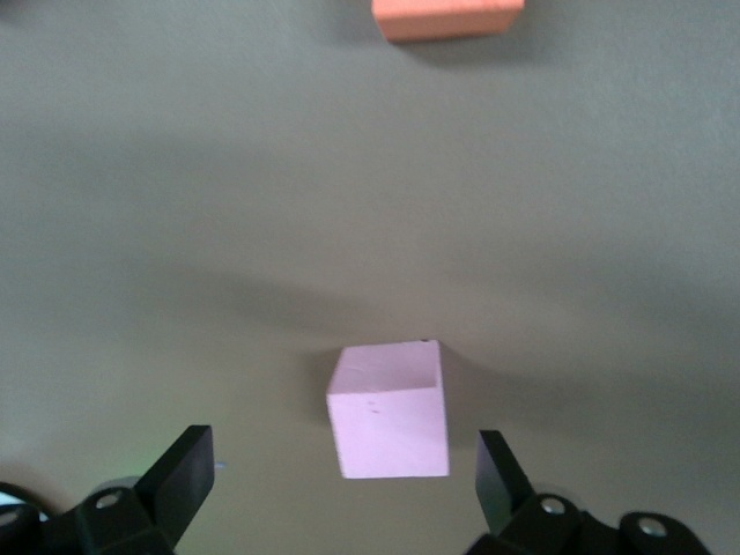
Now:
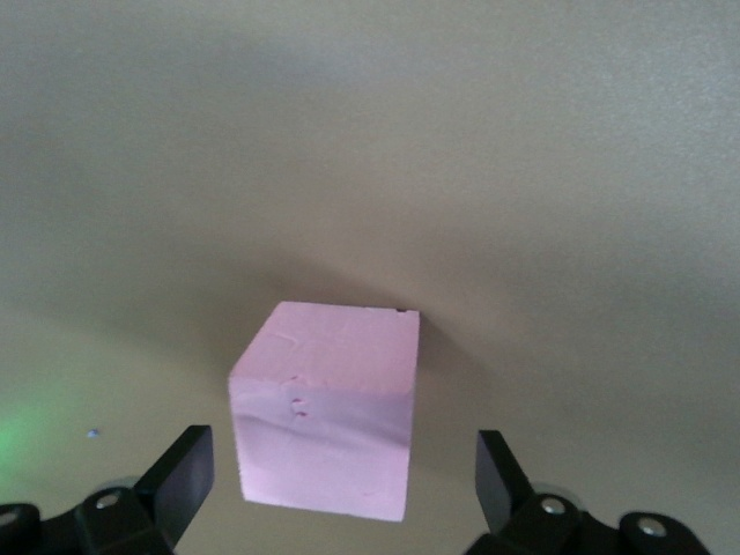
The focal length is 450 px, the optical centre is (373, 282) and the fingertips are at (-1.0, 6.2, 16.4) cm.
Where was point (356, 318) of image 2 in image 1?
[396, 350]
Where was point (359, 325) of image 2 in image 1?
[399, 354]
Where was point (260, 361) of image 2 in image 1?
[343, 383]
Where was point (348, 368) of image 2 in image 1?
[398, 380]
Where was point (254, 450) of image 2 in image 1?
[347, 441]
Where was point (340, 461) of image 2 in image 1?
[402, 440]
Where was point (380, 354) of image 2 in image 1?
[417, 369]
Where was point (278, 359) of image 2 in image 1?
[353, 381]
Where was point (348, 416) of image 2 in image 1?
[404, 409]
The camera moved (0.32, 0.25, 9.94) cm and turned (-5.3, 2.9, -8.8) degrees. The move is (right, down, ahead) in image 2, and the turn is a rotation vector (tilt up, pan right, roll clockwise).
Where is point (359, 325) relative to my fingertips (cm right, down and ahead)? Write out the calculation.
Match in image 1: (399, 354)
Lens distortion: small, but the point shifts too little to triangulate reliably
Estimated depth ~ 18.3 cm
Right of the camera = (x - centre x) * depth / focal length = (359 - 373) * 18.3 / 450 = -0.6 cm
Down from the camera = (y - centre y) * depth / focal length = (325 - 282) * 18.3 / 450 = 1.7 cm
Offset = (right, down, depth) - fingertips = (-0.6, 1.7, 18.3) - (-1.0, 6.2, 16.4) = (0.4, -4.5, 1.9) cm
Would the fingertips close on that exact spot? no
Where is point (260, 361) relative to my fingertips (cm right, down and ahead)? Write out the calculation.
Match in image 1: (343, 383)
Lens distortion: small
Without the rotation = (343, 383) rotated by (5.3, -2.9, 8.8) degrees = (309, 333)
Parallax in x = 309 - 260 = 49 px
Pixels from centre = 309 - 373 = -64 px
Depth = (focal length * move right - pixels from centre * move ahead) / parallax = (450 * 0.32 - (-64) * 9.94) / 49 = (144 - (-636.16)) / 49 = 780.16 / 49 = 15.9 cm
Right of the camera = (x - centre x) * depth / focal length = (260 - 373) * 15.9 / 450 = -4.0 cm
Down from the camera = (y - centre y) * depth / focal length = (361 - 282) * 15.9 / 450 = 2.8 cm
Offset = (right, down, depth) - fingertips = (-4.0, 2.8, 15.9) - (-1.0, 6.2, 16.4) = (-3.0, -3.4, -0.5) cm
Would the fingertips close on that exact spot? no
